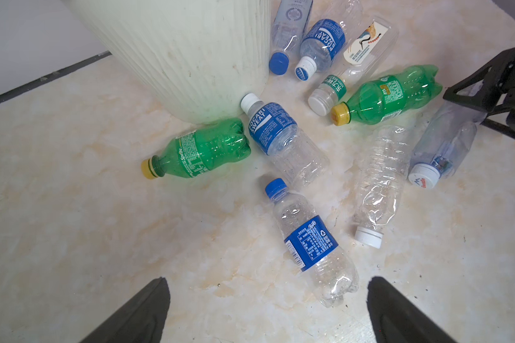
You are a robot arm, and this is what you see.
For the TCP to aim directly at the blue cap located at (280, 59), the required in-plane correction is three centimetres right and eight centimetres up.
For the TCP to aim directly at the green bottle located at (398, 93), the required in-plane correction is nineteen centimetres right and four centimetres up.
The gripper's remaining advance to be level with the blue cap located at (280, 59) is thirty-four centimetres.
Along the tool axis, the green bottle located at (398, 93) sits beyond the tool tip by twenty-five centimetres.
